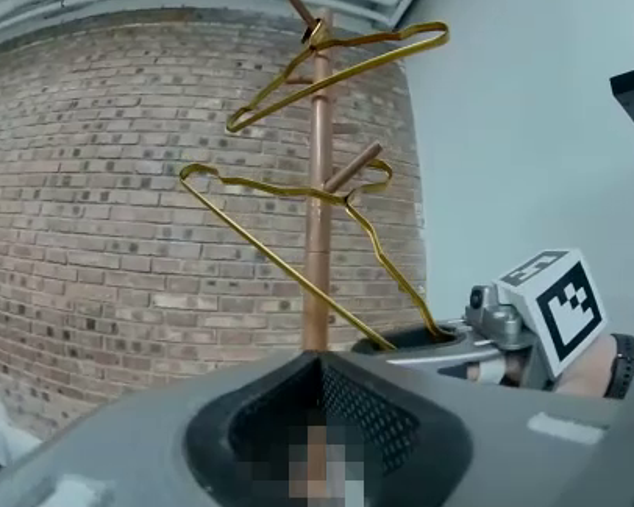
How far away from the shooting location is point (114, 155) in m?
0.645

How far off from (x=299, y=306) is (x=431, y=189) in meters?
0.701

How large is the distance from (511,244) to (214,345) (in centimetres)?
95.8

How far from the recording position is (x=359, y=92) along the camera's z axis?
918mm

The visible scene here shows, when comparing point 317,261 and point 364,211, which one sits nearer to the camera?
point 317,261

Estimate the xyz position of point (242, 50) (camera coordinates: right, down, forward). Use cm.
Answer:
(-32.0, -87.8, 78.9)

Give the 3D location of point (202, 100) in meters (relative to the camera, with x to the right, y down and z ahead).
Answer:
(-0.437, -0.580, 0.737)

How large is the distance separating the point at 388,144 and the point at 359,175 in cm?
22.1

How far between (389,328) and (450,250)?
37.1 cm

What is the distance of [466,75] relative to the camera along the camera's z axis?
65.8 cm

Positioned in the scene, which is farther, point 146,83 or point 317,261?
point 146,83

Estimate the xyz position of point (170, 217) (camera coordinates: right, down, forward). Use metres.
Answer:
(-0.482, -0.115, 0.697)

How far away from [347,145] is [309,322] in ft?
2.629

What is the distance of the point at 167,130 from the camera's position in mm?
701

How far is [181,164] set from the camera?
713mm

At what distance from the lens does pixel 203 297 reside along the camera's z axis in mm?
711

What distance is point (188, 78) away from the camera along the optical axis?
2.377 feet

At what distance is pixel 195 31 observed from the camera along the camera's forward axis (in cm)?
73.7

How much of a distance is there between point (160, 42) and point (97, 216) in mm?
813

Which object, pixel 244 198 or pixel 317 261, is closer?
pixel 317 261

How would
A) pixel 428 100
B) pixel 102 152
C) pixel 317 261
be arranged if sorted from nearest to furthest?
1. pixel 317 261
2. pixel 102 152
3. pixel 428 100

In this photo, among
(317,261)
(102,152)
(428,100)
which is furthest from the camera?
(428,100)

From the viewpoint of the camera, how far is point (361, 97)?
36.16 inches
